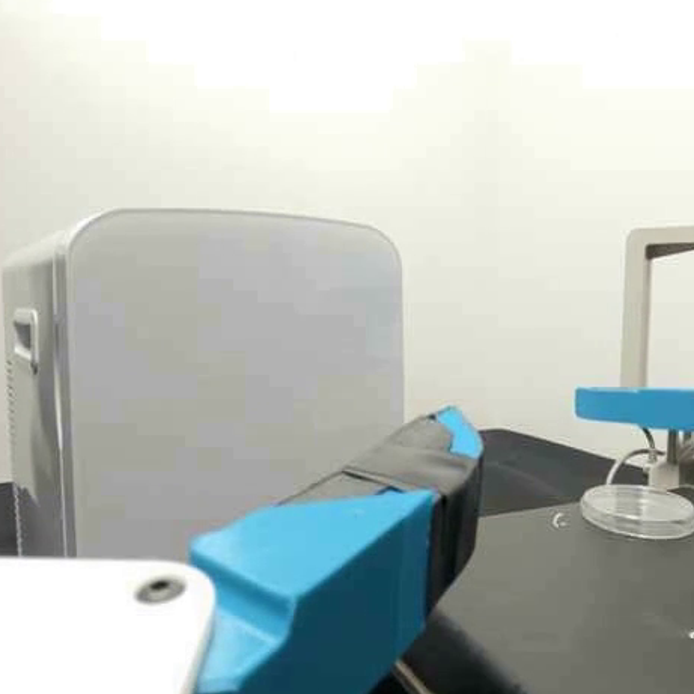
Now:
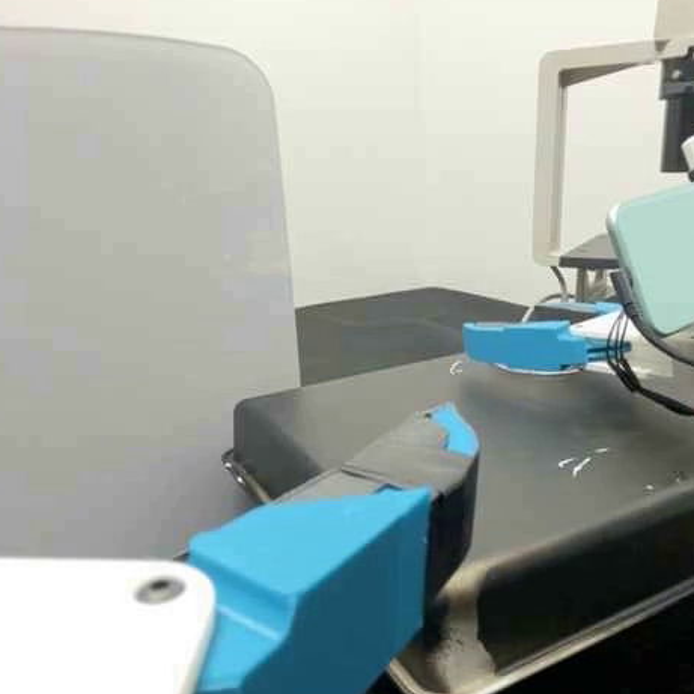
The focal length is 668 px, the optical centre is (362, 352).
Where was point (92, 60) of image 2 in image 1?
[262, 238]
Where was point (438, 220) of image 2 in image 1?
[510, 366]
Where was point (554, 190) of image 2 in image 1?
[642, 351]
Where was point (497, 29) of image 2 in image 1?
[571, 199]
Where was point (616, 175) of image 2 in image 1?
[692, 335]
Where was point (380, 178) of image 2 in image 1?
[454, 324]
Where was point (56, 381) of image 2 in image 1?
[196, 512]
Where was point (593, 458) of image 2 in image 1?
out of view
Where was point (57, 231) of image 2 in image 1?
[217, 376]
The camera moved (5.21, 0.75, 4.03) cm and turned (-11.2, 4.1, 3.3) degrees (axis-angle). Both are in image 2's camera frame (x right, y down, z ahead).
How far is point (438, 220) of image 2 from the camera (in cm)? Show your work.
In image 1: (510, 366)
Lens distortion: small
Without the rotation = (510, 366) rotated by (11.2, -4.1, -3.3) degrees = (459, 228)
Shift in x = 459 - 438 = 21 px
Pixels from centre = 459 - 362 = 97 px
Depth = (focal length * move right - pixels from centre * move ahead) / shift = (668 * 5.21 - 97 * 4.03) / 21 = (3480.28 - 390.91) / 21 = 3089.37 / 21 = 147.1 cm
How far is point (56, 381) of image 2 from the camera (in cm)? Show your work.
In image 1: (196, 512)
Lens distortion: small
Without the rotation = (196, 512) rotated by (11.2, -4.1, -3.3) degrees = (155, 391)
Shift in x = 155 - 56 = 99 px
Pixels from centre = 155 - 362 = -207 px
Depth = (focal length * move right - pixels from centre * move ahead) / shift = (668 * 5.21 - (-207) * 4.03) / 99 = (3480.28 - (-834.21)) / 99 = 4314.49 / 99 = 43.6 cm
